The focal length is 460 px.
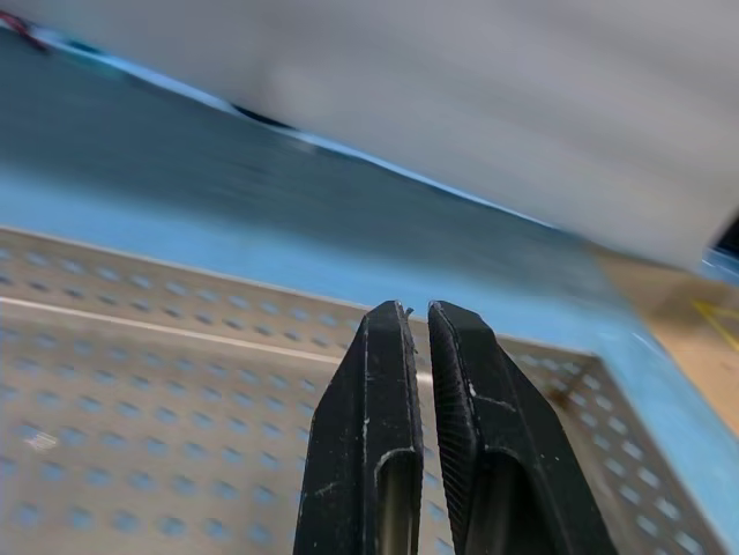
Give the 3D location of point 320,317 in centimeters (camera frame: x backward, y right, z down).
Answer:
(-23.0, -2.2, 2.1)

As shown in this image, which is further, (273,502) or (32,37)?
(32,37)

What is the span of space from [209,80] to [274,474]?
1.315 ft

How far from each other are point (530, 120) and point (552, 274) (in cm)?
15.9

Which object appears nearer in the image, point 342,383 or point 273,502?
point 342,383

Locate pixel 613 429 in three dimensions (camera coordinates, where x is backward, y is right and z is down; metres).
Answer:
(-0.248, 0.138, 0.084)

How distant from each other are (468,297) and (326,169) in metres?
0.198

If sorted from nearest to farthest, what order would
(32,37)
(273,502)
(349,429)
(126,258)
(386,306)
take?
(349,429)
(386,306)
(273,502)
(126,258)
(32,37)

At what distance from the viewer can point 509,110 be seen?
1.480ft

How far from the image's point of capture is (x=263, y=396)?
8.06 inches

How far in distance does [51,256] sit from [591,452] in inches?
11.26

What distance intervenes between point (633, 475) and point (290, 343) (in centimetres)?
18.7

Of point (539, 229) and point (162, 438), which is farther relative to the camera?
point (539, 229)

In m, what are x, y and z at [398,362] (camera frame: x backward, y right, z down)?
(-0.073, 0.006, 0.014)

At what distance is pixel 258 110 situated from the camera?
1.515 ft

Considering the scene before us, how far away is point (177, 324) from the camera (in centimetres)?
21.6

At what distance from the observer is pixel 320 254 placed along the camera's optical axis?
0.313 meters

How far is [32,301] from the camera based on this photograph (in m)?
0.200

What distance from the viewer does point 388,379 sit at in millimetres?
69

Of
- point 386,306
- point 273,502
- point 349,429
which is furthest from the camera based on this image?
point 273,502

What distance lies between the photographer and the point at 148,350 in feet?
0.663

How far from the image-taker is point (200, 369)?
0.669 ft
